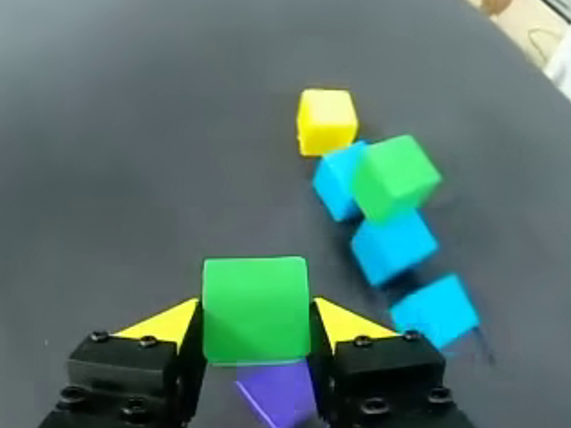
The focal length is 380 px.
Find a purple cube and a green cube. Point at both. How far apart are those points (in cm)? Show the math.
Purple cube: pixel (277, 392), depth ≈ 13.4 cm
Green cube: pixel (255, 309), depth ≈ 9.8 cm
Gap across the image ≈ 5.2 cm
Depth gap = 13.4 - 9.8 = 3.6 cm
Straight-line distance = √(gap across the image² + depth gap²) = √(5.2² + 3.6²) = 6.3 cm
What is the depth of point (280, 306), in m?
0.10
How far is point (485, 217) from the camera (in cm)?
23.0
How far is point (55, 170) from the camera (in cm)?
21.7
